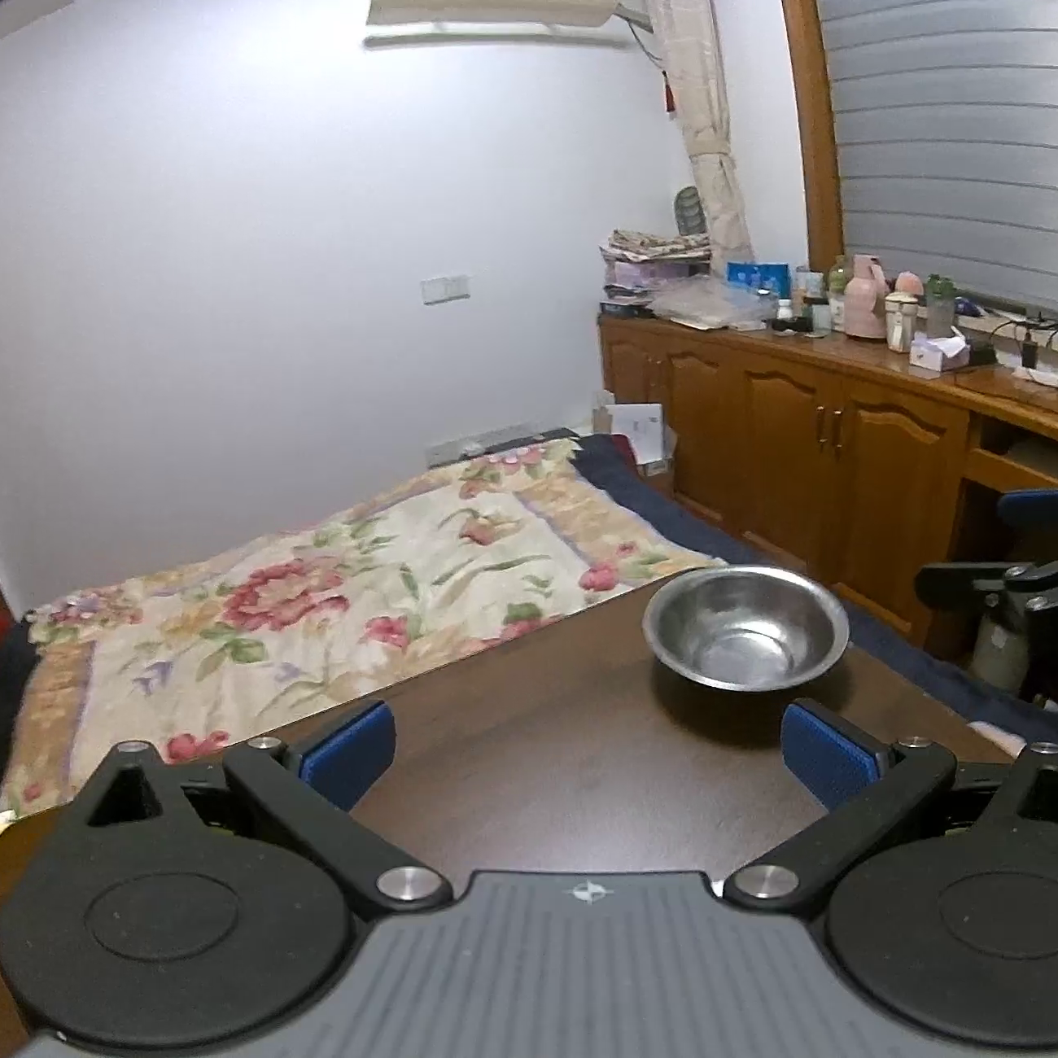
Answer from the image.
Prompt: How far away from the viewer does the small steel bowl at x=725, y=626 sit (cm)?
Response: about 42.5 cm

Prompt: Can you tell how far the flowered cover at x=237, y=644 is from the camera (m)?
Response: about 0.915 m

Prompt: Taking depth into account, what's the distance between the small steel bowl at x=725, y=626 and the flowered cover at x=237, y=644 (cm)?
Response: about 87.3 cm

